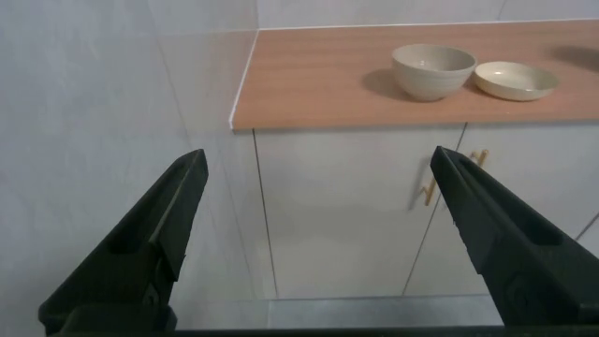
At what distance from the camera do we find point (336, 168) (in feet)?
1.866

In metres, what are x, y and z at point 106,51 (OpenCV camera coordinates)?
(-0.110, -0.069, 0.174)

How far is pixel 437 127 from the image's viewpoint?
52.1 centimetres

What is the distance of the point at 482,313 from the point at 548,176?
62.1 centimetres

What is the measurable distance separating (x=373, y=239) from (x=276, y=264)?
0.268 m

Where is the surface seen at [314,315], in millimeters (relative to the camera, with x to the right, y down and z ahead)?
(55, 481, 1012)

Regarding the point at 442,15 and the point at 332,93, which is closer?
the point at 332,93

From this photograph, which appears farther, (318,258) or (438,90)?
(318,258)

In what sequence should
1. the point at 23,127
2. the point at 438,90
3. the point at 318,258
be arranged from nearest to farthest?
the point at 23,127
the point at 438,90
the point at 318,258

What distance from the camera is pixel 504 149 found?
0.565 meters

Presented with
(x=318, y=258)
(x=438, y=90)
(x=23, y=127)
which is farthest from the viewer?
(x=318, y=258)

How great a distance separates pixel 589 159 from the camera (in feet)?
1.946

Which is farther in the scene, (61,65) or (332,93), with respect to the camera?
(332,93)

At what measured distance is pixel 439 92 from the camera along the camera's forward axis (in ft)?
1.703

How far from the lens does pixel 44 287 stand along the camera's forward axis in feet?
0.452

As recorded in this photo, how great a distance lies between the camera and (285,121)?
491 mm

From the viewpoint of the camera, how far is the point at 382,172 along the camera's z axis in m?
0.584

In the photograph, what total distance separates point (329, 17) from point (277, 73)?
390 mm

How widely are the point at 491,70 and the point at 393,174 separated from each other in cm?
30.8

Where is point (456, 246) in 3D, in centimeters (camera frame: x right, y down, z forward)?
(39.5, 18.8, 75.9)

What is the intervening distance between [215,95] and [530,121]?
527mm

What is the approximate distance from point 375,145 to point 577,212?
21.69 inches

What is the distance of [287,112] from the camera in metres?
0.504
